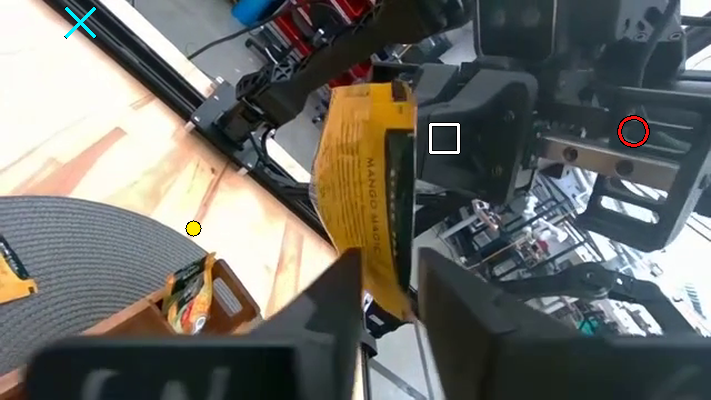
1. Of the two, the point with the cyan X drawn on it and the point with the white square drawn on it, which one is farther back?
Checking the point with the cyan X drawn on it against the point with the white square drawn on it, the farther from the camera turns out to be the point with the cyan X drawn on it.
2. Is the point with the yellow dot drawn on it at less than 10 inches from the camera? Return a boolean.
False
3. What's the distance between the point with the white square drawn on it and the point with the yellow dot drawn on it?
The Euclidean distance from the point with the white square drawn on it to the point with the yellow dot drawn on it measures 15.2 inches.
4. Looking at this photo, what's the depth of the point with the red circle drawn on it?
The z-distance from the camera to the point with the red circle drawn on it is 5.5 inches.
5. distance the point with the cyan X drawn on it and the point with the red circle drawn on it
A string stretched from the point with the cyan X drawn on it to the point with the red circle drawn on it would measure 25.2 inches.
